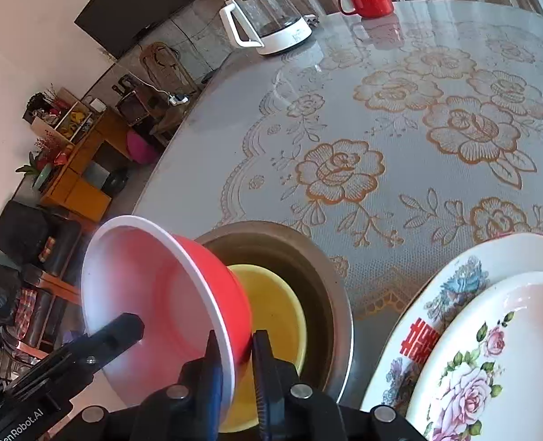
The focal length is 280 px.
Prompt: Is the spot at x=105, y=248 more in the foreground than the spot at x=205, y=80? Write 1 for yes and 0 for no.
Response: 1

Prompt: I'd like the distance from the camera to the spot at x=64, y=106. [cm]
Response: 224.2

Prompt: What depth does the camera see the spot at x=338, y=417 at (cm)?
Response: 5.9

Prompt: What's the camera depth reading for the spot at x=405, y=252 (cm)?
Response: 18.2

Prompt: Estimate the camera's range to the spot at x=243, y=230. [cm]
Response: 19.4

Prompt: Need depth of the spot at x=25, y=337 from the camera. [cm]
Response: 141.6

